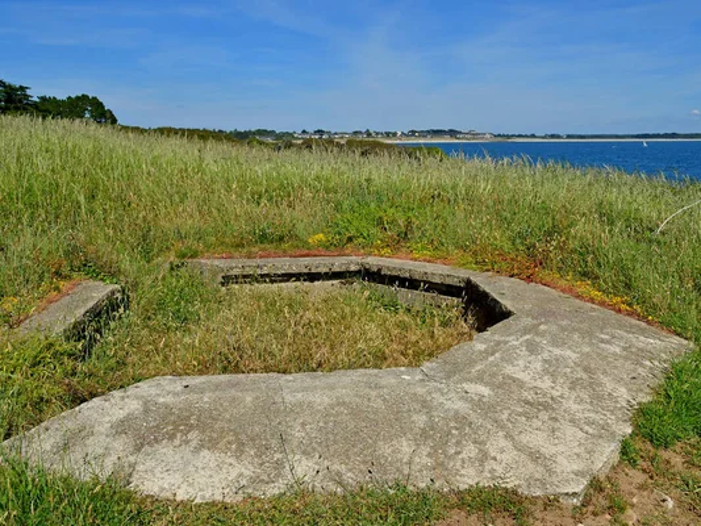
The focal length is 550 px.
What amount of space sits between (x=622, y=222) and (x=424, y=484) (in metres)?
4.78

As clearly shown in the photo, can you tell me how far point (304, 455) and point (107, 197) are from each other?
5346 millimetres

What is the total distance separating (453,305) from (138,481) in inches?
135

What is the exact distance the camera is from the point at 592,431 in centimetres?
265

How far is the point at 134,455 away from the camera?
2.37 m

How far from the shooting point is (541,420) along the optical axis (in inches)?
108

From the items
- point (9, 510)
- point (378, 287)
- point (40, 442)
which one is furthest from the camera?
point (378, 287)

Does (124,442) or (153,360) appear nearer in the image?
(124,442)

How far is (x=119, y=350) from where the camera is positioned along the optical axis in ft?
12.3

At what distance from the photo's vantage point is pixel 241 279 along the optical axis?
5.35 m

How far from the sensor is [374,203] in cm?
704

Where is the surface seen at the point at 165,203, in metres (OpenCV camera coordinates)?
(-2.23, -0.72, 6.71)

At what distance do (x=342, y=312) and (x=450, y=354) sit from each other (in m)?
1.37

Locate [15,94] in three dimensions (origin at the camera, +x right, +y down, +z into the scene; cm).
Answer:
(-1011, -510, 1695)

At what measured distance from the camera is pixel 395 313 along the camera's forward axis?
5187 millimetres

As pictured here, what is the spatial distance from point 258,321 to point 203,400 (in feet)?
4.82

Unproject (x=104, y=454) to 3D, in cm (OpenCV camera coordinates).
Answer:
(-100, 78, 227)

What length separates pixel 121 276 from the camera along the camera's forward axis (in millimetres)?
4729

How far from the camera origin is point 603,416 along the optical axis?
2803mm

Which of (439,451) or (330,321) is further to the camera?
(330,321)

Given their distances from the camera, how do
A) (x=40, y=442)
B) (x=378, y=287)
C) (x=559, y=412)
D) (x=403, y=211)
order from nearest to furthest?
(x=40, y=442)
(x=559, y=412)
(x=378, y=287)
(x=403, y=211)

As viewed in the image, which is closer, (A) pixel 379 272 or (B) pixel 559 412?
(B) pixel 559 412

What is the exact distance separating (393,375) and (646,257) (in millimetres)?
3211
